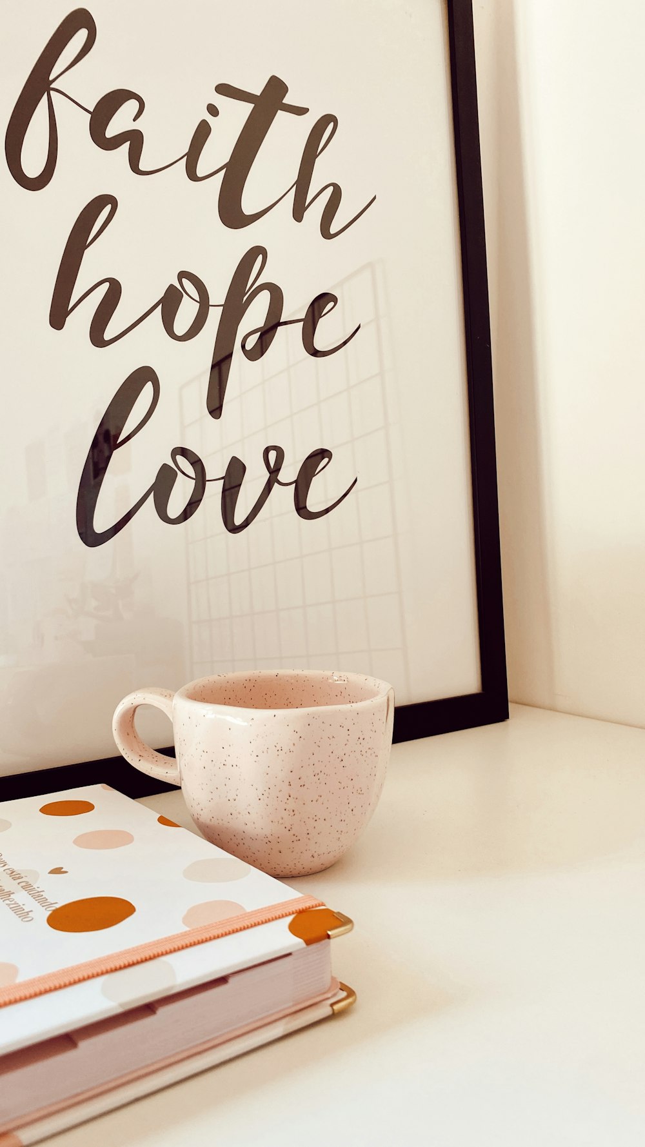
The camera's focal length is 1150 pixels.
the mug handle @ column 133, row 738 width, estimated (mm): 27
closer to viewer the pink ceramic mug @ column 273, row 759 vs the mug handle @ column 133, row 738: pink ceramic mug
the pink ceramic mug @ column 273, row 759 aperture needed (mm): 81
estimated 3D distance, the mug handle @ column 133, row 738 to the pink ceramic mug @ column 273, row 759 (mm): 99
